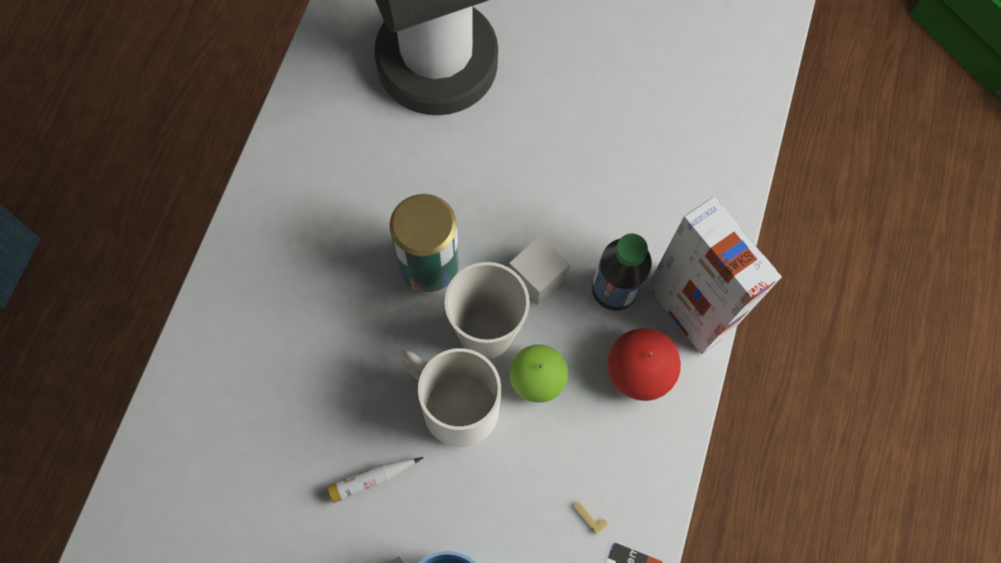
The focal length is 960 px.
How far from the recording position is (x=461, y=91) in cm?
108.2

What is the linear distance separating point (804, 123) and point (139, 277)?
4.946ft

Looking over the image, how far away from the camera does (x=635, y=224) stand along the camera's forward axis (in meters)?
1.072

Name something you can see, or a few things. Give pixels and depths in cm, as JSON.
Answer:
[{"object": "bottle", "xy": [621, 272], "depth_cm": 94.6}, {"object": "marker", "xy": [367, 479], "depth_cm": 95.6}]

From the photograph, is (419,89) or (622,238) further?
(419,89)

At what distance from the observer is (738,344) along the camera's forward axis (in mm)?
2007

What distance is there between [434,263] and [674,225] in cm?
29.1

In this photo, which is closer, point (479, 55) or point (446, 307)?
point (446, 307)

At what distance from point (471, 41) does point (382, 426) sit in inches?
17.17

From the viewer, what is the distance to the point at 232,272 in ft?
3.421

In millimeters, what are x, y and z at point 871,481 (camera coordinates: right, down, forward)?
(745, 401, 1921)

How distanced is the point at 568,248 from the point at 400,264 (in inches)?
7.59

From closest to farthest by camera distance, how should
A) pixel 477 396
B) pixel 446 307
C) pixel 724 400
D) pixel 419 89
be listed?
1. pixel 446 307
2. pixel 477 396
3. pixel 419 89
4. pixel 724 400

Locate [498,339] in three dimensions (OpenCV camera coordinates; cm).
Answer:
(-0.2, 5.5, 91.0)

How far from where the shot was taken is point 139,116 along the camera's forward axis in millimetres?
2147

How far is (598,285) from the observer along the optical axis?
3.291 feet

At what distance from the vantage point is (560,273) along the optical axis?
100.5 cm

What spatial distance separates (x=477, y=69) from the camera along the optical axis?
3.582 feet
